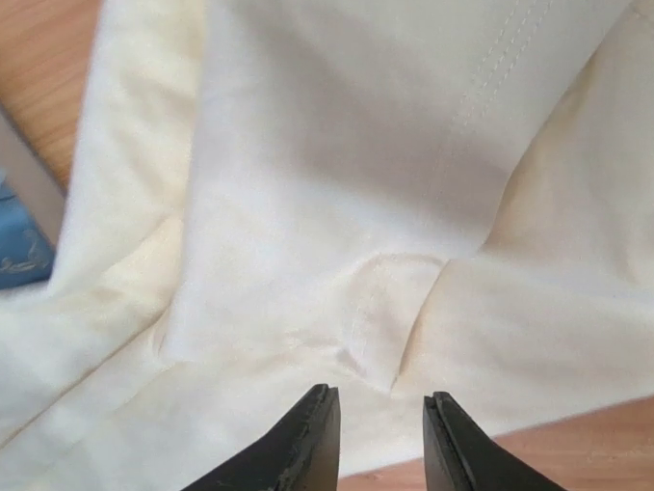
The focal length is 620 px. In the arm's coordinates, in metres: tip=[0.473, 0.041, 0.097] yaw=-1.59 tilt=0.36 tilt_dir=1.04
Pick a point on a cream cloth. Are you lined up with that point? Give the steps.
Cream cloth: pixel (519, 221)
Where the gripper would land: (451, 238)
Error right in the picture ≈ 0.020 m
Error up in the picture ≈ 0.002 m
Picture right, in the arm's axes = (cos(yaw), sin(yaw)) = (cos(-1.59), sin(-1.59)) = (-0.019, -1.000)
Picture up, in the arm's axes = (-sin(yaw), cos(yaw)) = (1.000, -0.019)
Move = error right · picture right + error up · picture up = 0.020 · (-0.019, -1.000) + 0.002 · (1.000, -0.019) = (0.002, -0.020) m
Target = tip + move = (0.473, 0.041) + (0.002, -0.020) = (0.475, 0.021) m
Distance to move = √(0.002² + (-0.020)²) = 0.02010 m
Lined up (within 0.02 m)? 0.02010 ≥ 0.02, so no
